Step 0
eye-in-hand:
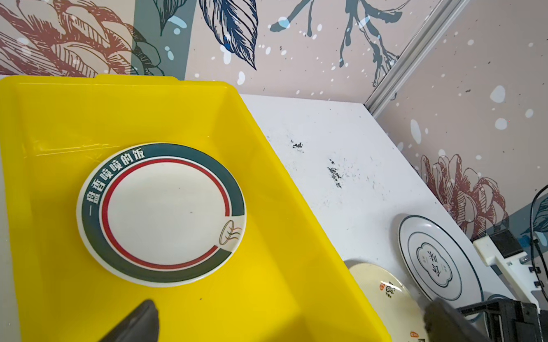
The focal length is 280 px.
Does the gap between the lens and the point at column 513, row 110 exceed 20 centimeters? Yes
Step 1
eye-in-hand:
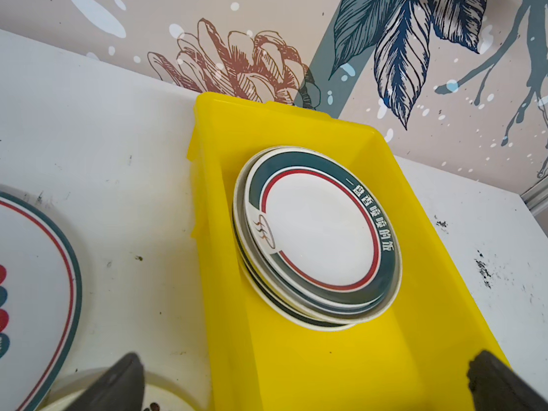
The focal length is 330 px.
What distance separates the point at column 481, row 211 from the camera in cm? 62.4 centimeters
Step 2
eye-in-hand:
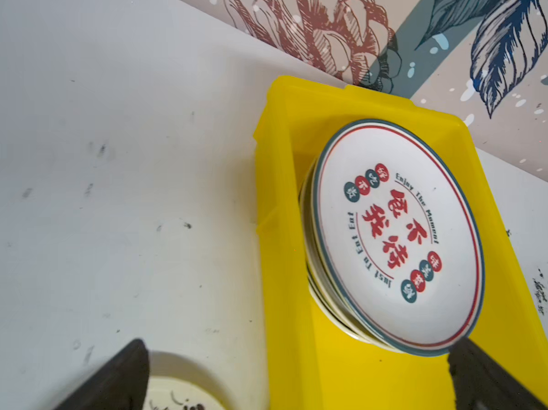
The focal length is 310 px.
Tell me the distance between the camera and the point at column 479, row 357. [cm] 8.2 centimeters
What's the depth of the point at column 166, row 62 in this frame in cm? 33.9 centimeters
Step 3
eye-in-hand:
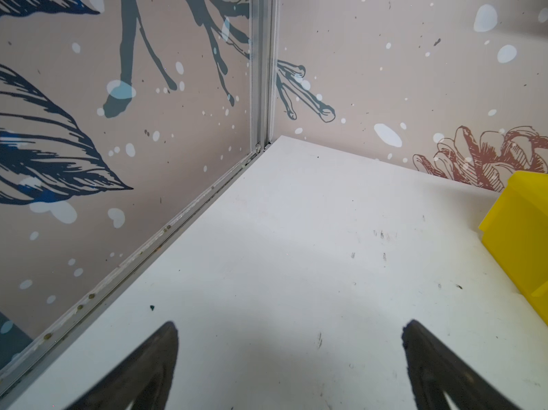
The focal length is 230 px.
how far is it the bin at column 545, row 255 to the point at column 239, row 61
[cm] 48.9 centimeters
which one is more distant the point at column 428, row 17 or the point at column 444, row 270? The point at column 428, row 17
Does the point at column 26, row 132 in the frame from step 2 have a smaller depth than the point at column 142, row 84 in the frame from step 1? Yes
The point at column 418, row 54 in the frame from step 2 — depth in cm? 40.1 centimeters
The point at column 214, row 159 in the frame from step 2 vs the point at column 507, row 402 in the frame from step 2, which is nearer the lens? The point at column 507, row 402 in the frame from step 2
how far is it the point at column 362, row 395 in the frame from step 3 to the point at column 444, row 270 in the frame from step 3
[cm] 17.6 centimeters
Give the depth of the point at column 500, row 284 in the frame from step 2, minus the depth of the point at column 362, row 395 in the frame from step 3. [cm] 10.4 centimeters
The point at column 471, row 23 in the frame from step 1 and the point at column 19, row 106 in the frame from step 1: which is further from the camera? The point at column 471, row 23 in the frame from step 1
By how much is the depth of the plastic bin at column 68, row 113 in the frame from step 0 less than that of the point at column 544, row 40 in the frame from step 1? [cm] 17.3 centimeters
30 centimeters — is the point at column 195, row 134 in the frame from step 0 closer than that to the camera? No
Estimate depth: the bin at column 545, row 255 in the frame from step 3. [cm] 21.8 centimeters
